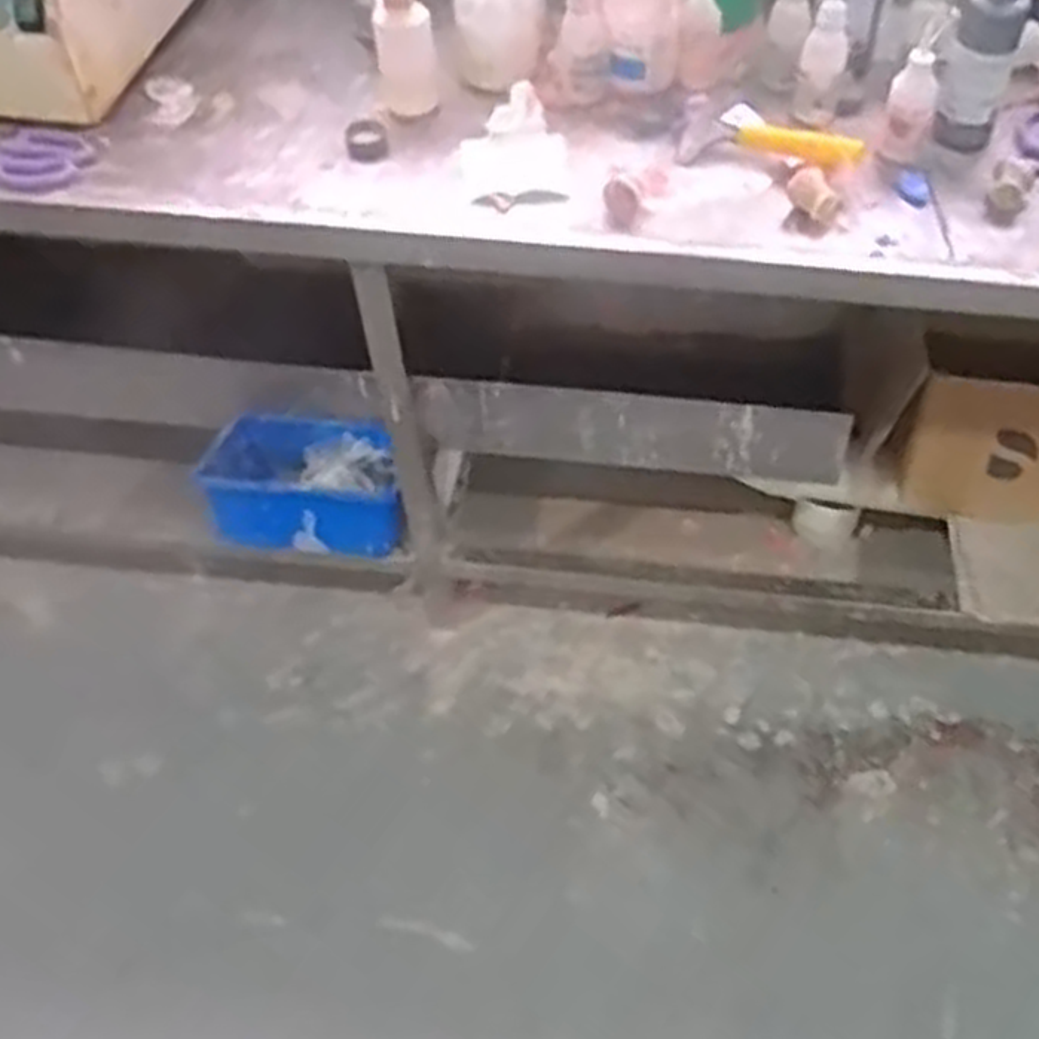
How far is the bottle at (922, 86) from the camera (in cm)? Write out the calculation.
Endpoints: (944, 6), (911, 164)
True size ≈ 17.0 cm
Apparent size = sqrt((944 - 911)^2 + (164 - 6)^2) = 161 px
Focal length ≈ 1170 px
Distance = focal length * true size / apparent size = 1170 * 17.0 / 161 = 123.5 cm
